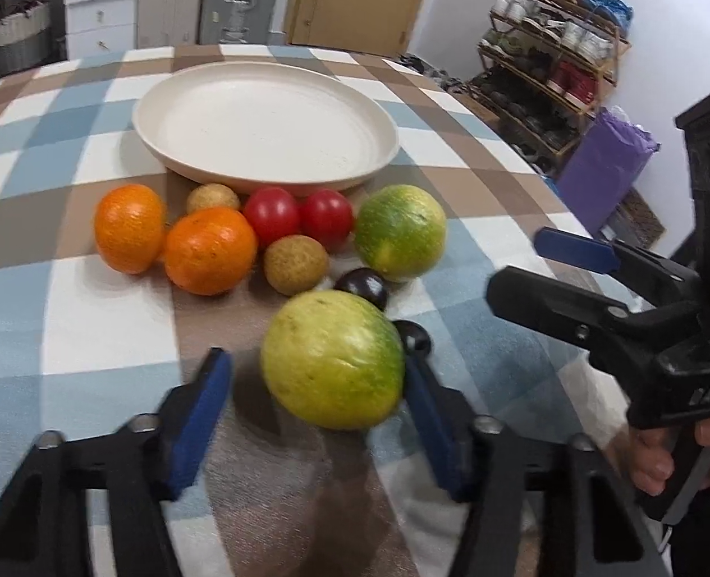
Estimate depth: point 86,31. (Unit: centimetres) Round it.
Maybe 98 centimetres.
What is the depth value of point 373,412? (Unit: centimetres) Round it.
Maybe 11 centimetres.
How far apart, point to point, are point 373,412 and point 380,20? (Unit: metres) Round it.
I get 2.96 metres.
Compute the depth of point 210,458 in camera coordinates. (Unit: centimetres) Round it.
12 centimetres.
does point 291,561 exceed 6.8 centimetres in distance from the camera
yes
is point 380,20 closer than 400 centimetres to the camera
yes
